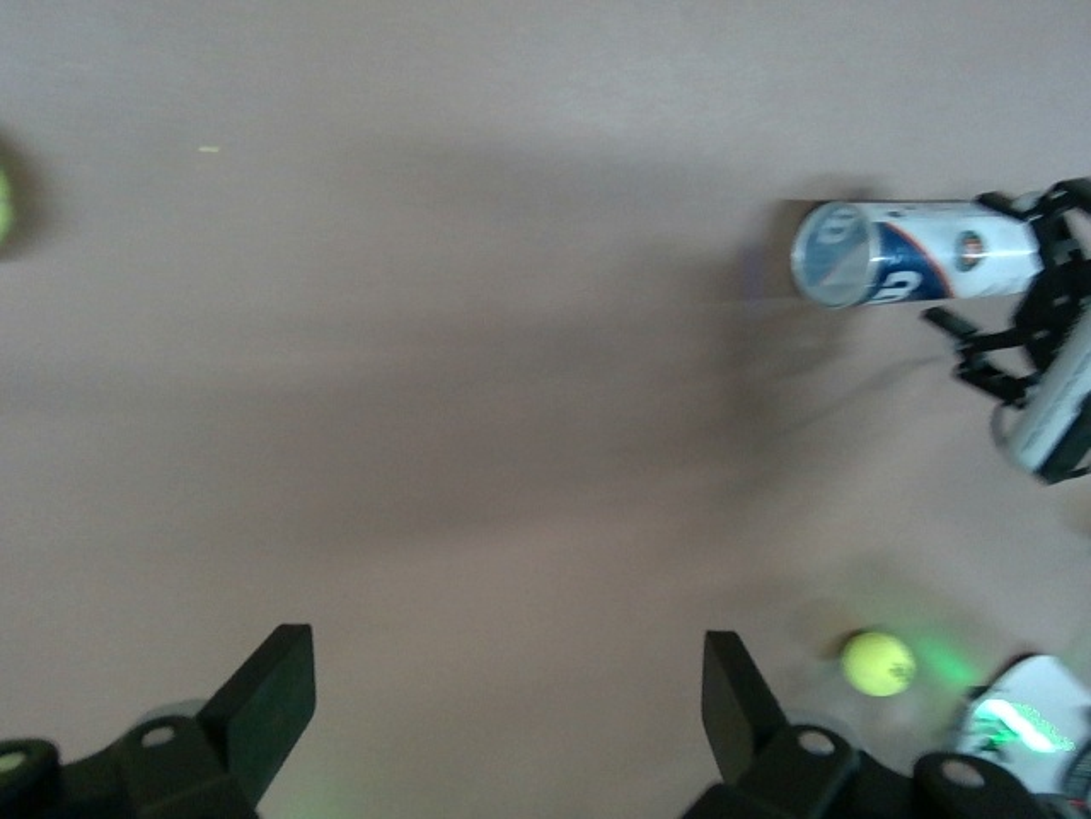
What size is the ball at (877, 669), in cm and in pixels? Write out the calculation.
Actual size ≈ 6.4 cm
Edge pixels: (877, 632), (877, 695)
Size in the image = 695 - 632 = 63 px
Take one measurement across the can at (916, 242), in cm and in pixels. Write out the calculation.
Actual size ≈ 6.8 cm
Edge pixels: (916, 202), (916, 299)
Size in the image = 299 - 202 = 97 px
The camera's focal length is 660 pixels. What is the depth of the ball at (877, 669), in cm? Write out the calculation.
Depth = focal length * actual size / size in the image = 660 * 6.4 / 63 = 67.0 cm
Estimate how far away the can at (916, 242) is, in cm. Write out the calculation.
Depth = focal length * actual size / size in the image = 660 * 6.8 / 97 = 46.3 cm
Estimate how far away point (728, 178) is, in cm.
45.8
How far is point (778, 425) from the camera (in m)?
0.566
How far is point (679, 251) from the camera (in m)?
0.465
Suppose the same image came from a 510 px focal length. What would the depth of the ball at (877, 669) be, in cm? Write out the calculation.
Depth = focal length * actual size / size in the image = 510 * 6.4 / 63 = 51.8 cm
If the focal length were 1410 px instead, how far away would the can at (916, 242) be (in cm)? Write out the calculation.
Depth = focal length * actual size / size in the image = 1410 * 6.8 / 97 = 98.8 cm
